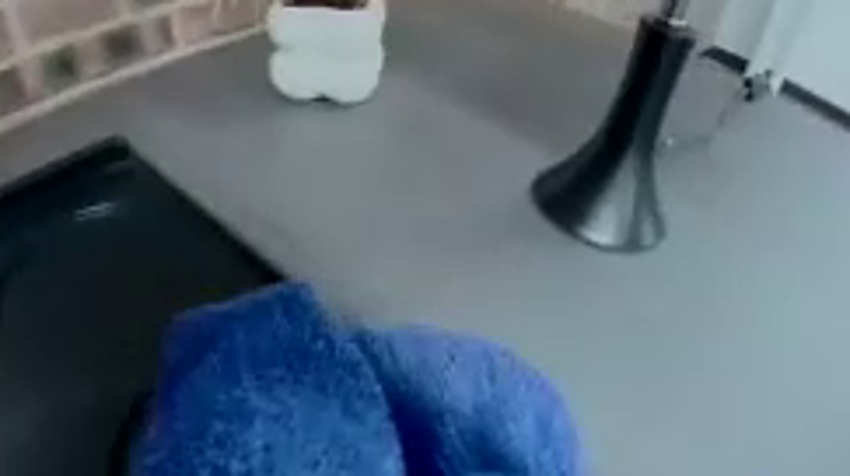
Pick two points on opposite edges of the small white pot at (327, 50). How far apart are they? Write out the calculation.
True size ~ 7.2 cm
Edge pixels: (324, 8), (331, 99)
Apparent size = sqrt((331 - 324)**2 + (99 - 8)**2) = 91 px
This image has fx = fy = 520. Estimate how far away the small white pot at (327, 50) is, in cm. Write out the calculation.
Depth = focal length * true size / apparent size = 520 * 7.2 / 91 = 41.1 cm
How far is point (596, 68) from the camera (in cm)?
53.0
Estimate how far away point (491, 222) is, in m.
0.33
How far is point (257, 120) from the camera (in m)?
0.41
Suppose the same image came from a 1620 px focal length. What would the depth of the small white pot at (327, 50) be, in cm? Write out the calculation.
Depth = focal length * true size / apparent size = 1620 * 7.2 / 91 = 128.2 cm
